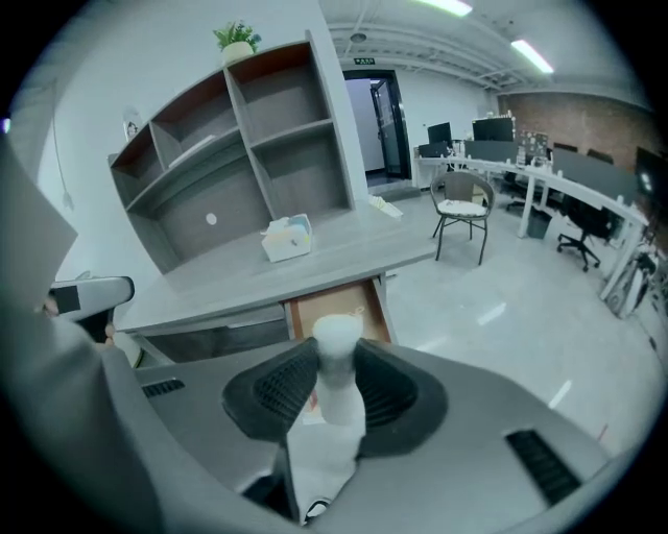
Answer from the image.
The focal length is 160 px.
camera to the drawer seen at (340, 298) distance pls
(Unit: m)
about 0.341 metres
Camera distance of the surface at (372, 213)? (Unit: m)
about 0.419 metres
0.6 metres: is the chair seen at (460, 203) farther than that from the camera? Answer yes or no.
yes
